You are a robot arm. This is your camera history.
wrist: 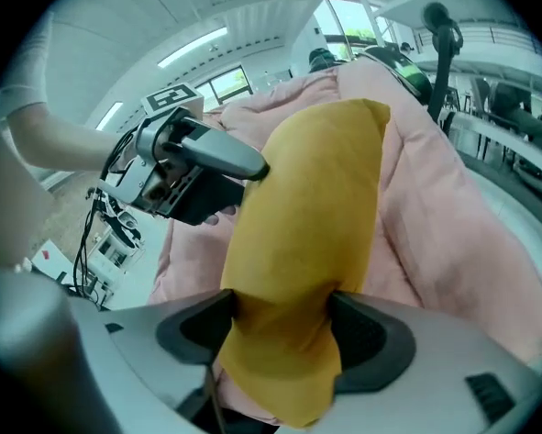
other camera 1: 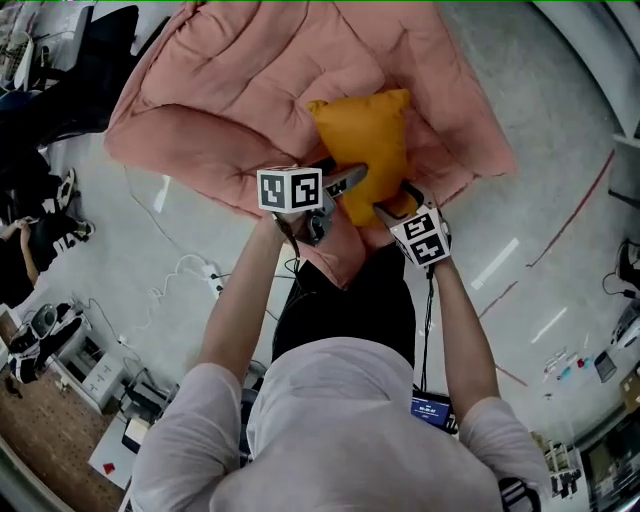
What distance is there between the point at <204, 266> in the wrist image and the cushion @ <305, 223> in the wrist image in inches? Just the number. 9.6
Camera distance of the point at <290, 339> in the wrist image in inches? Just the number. 2.9
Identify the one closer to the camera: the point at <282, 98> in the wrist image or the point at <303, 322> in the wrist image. point at <303, 322> in the wrist image
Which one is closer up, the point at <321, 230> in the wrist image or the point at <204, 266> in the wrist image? point at <321, 230> in the wrist image
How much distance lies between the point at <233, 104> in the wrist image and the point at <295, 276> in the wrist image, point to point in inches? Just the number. 19.5
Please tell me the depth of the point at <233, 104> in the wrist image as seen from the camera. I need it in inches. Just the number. 14.2
